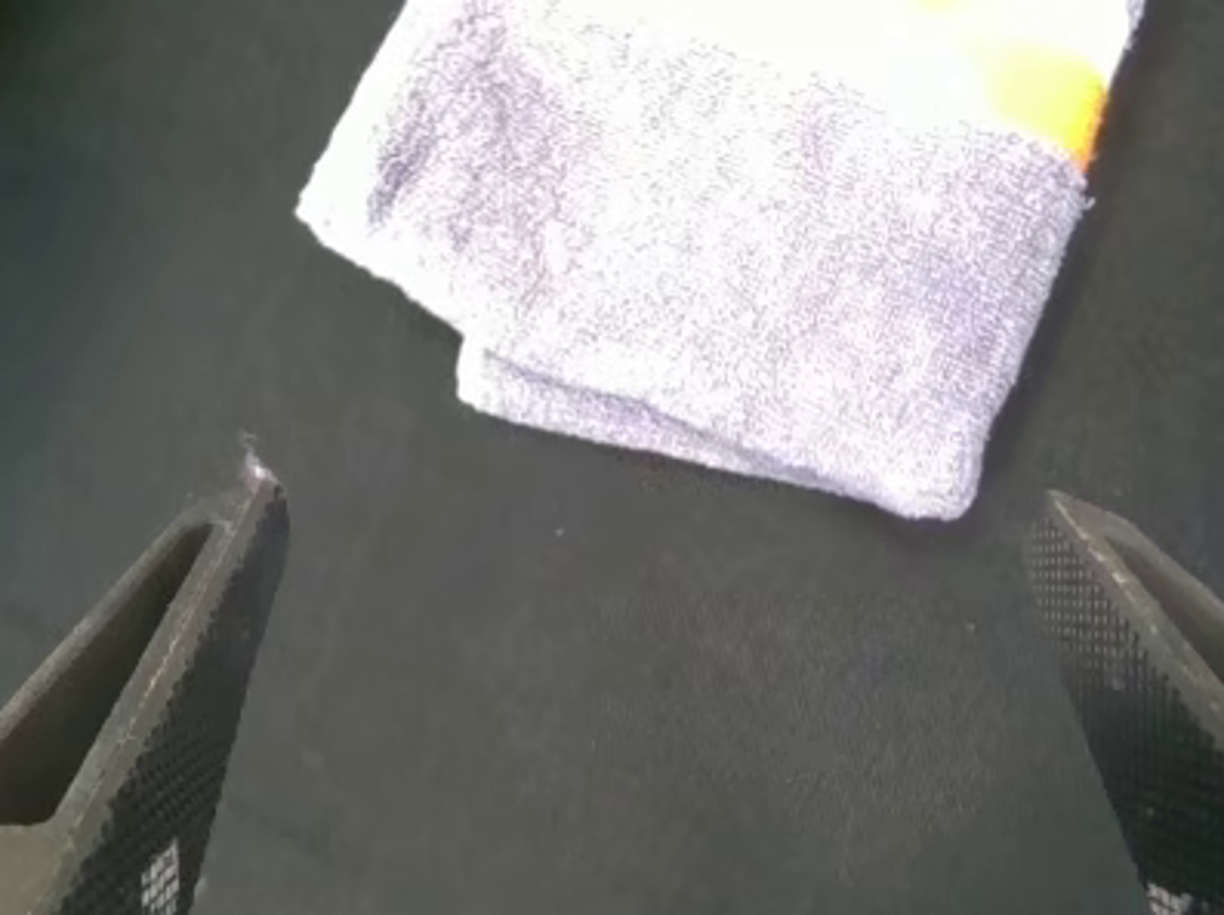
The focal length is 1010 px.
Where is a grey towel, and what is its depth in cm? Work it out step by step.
Pixel: (729, 244)
Edge pixels: (335, 139), (1040, 308)
Size in pixels = √((1040 - 335)² + (308 - 139)²) = 725 px
True size ≈ 16.8 cm
Depth = focal length × true size / size in pixels = 1010 × 16.8 / 725 = 23.4 cm
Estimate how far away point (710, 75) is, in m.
0.24
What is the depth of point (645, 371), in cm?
23.7
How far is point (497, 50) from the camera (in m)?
0.24
